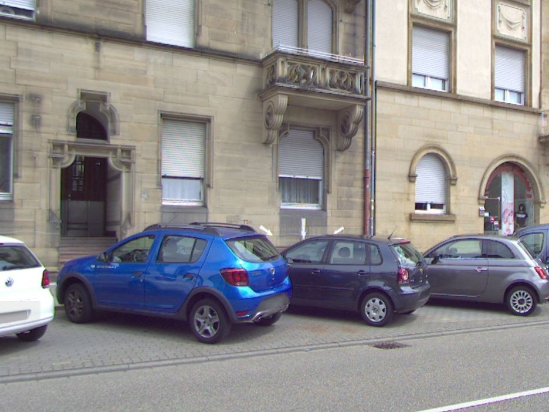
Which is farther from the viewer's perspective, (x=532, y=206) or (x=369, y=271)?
(x=532, y=206)

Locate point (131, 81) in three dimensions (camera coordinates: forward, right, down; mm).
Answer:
(13997, -3288, -2776)

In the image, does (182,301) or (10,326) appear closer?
(10,326)

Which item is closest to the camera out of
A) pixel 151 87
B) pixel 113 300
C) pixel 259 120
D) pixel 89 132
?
pixel 113 300

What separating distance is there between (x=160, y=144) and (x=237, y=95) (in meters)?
2.32

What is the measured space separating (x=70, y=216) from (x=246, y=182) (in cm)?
487

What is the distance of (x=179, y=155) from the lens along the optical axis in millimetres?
14643

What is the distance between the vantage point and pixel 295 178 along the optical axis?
54.5 feet

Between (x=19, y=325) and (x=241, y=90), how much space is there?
8940 millimetres

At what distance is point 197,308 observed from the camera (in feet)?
27.6

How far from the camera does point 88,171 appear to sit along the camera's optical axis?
53.7ft

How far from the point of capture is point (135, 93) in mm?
14032

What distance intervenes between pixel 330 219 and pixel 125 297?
8061 mm

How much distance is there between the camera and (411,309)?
10760mm

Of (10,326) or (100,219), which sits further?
(100,219)

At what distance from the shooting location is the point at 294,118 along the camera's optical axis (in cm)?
1577

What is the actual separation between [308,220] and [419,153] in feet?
14.8

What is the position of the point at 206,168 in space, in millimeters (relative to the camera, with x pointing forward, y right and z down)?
(14768, -1663, -884)

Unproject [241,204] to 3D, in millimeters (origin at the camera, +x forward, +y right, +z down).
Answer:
(15035, -808, -34)

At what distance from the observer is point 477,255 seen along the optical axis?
37.0 ft

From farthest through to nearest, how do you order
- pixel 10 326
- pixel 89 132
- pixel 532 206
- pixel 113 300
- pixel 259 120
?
pixel 532 206 > pixel 89 132 > pixel 259 120 > pixel 113 300 > pixel 10 326

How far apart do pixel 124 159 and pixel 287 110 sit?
4.41 metres

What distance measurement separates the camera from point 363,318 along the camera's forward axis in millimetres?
9888
